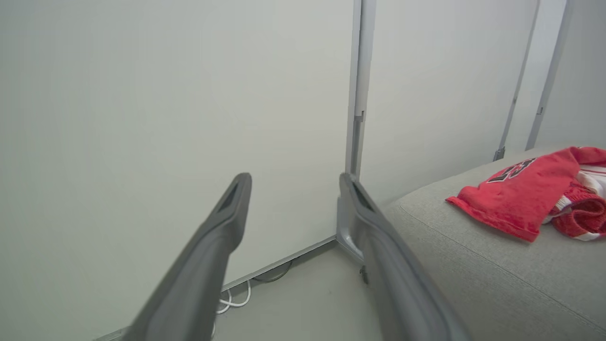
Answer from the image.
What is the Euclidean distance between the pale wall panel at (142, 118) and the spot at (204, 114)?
Between the pale wall panel at (142, 118) and the spot at (204, 114), the distance is 109 mm.

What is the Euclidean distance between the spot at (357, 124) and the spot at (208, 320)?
Between the spot at (357, 124) and the spot at (208, 320), the distance is 697 mm.

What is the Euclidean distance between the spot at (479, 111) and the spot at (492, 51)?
Between the spot at (479, 111) and the spot at (492, 51), the distance is 260 mm.

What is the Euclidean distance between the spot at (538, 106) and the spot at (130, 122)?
Between the spot at (538, 106) and the spot at (130, 122), the distance is 1806 mm.

